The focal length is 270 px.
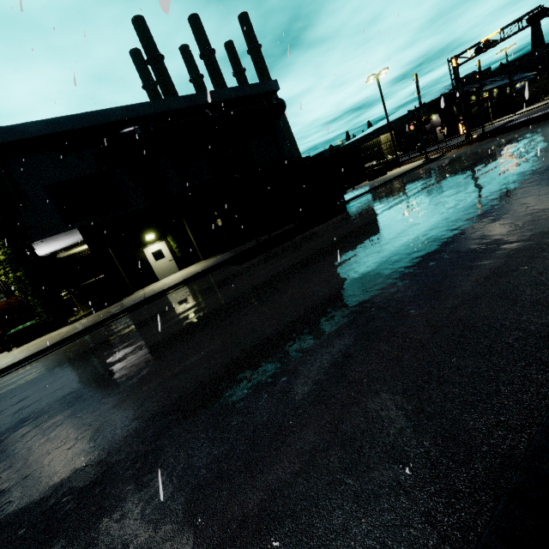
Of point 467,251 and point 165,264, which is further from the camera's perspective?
point 165,264

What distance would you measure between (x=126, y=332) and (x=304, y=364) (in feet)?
28.7

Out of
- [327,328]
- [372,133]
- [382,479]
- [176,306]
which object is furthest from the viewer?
[372,133]

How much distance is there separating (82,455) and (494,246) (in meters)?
8.42

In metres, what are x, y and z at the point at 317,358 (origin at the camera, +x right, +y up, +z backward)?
(0.69, -1.35, -4.38)

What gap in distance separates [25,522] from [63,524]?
0.77m

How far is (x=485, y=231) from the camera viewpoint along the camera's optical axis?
654cm

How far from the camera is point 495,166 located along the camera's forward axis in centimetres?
1305

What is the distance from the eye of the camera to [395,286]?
5656 mm

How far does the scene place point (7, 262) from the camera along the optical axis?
48.6 feet

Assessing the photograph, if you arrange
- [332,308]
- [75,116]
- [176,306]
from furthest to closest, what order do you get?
[75,116] > [176,306] > [332,308]

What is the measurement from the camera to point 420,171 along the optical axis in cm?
2311

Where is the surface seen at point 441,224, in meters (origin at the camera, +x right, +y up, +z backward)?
(5.00, 1.51, -8.23)

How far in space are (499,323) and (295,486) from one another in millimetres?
3230

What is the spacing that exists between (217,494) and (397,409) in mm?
2115

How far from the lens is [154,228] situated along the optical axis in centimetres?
1889

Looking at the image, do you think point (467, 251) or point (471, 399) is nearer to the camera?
point (471, 399)

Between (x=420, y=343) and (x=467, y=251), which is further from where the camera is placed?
(x=467, y=251)

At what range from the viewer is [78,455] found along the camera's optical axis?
4410 mm

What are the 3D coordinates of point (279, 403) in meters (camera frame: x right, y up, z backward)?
(0.06, -1.78, -3.78)

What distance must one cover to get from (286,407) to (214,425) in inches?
43.2

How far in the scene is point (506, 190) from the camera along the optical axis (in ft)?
29.1

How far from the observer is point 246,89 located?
20.7 meters
